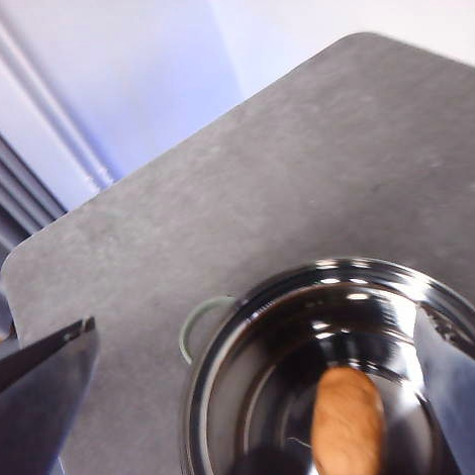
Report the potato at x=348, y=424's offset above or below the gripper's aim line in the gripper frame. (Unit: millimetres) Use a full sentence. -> On the wrist cam picture, the potato at x=348, y=424 is away from where the fingers aim, vertically, by 173 mm down.
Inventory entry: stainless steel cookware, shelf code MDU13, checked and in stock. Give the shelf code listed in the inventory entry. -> MDU13
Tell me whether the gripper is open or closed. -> The gripper is open.
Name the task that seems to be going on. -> moving an item into or out of a pot
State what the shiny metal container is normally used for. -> cooking food
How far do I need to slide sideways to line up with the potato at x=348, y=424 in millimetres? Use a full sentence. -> The lateral move that lines the hand up with the potato at x=348, y=424 is 65 mm right.
